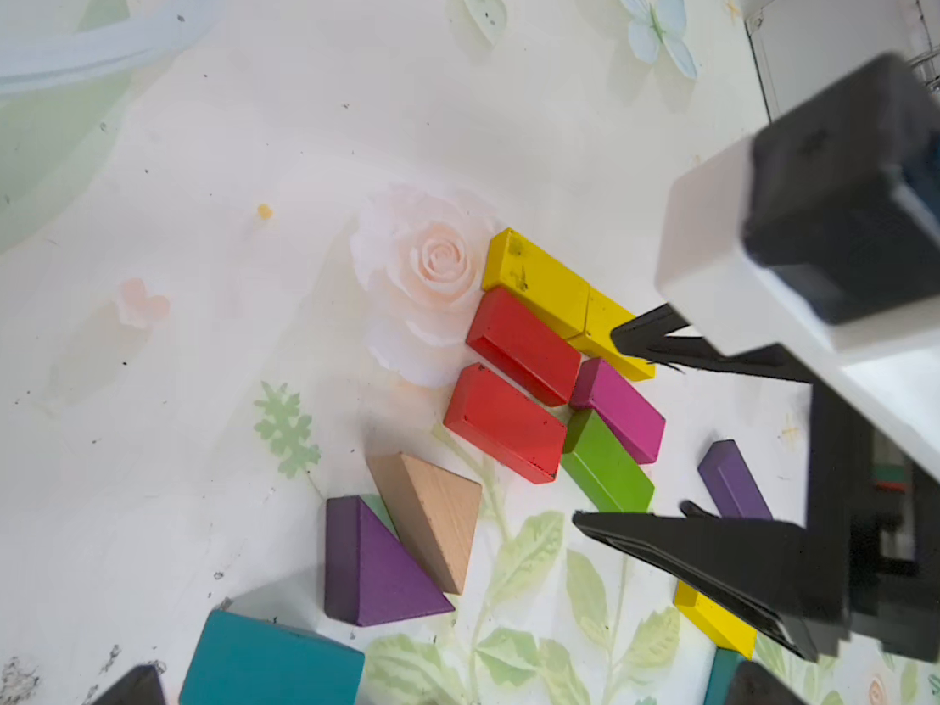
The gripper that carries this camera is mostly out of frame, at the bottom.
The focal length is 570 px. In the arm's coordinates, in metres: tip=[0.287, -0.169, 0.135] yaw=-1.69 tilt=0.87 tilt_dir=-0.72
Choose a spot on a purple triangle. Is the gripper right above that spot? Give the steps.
Purple triangle: pixel (377, 585)
Where the gripper would land: (247, 601)
Gap right in the image ≈ 0.037 m
Gap up in the image ≈ 0.005 m
Image right, in the arm's axes = (cos(yaw), sin(yaw)) = (cos(-1.69), sin(-1.69)) = (-0.119, -0.993)
Image up, in the arm's axes = (-sin(yaw), cos(yaw)) = (0.993, -0.119)
Move = gap right × image right + gap up × image up = 0.037 × (-0.119, -0.993) + 0.005 × (0.993, -0.119) = (0.001, -0.037) m
New position = tip + move = (0.287, -0.169) + (0.001, -0.037) = (0.288, -0.206) m
Length of the move = √(0.001² + (-0.037)²) = 0.037 m
Lined up (within 0.02 m)? 0.037 ≥ 0.02, so no
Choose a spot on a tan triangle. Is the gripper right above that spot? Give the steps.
Tan triangle: pixel (433, 500)
Where the gripper would land: (247, 601)
Gap right in the image ≈ 0.061 m
Gap up in the image ≈ 0.032 m
Image right, in the arm's axes = (cos(yaw), sin(yaw)) = (cos(-1.69), sin(-1.69)) = (-0.119, -0.993)
Image up, in the arm's axes = (-sin(yaw), cos(yaw)) = (0.993, -0.119)
Move = gap right × image right + gap up × image up = 0.061 × (-0.119, -0.993) + 0.032 × (0.993, -0.119) = (0.025, -0.064) m
New position = tip + move = (0.287, -0.169) + (0.025, -0.064) = (0.312, -0.233) m
Length of the move = √(0.025² + (-0.064)²) = 0.069 m
Lined up (within 0.02 m)? 0.069 ≥ 0.02, so no
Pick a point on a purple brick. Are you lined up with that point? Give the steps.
Purple brick: pixel (602, 394)
Where the gripper would land: (247, 601)
Gap right in the image ≈ 0.178 m
Gap up in the image ≈ 0.086 m
Image right, in the arm's axes = (cos(yaw), sin(yaw)) = (cos(-1.69), sin(-1.69)) = (-0.119, -0.993)
Image up, in the arm's axes = (-sin(yaw), cos(yaw)) = (0.993, -0.119)
Move = gap right × image right + gap up × image up = 0.178 × (-0.119, -0.993) + 0.086 × (0.993, -0.119) = (0.064, -0.187) m
New position = tip + move = (0.287, -0.169) + (0.064, -0.187) = (0.351, -0.356) m
Length of the move = √(0.064² + (-0.187)²) = 0.198 m
Lined up (within 0.02 m)? 0.198 ≥ 0.02, so no
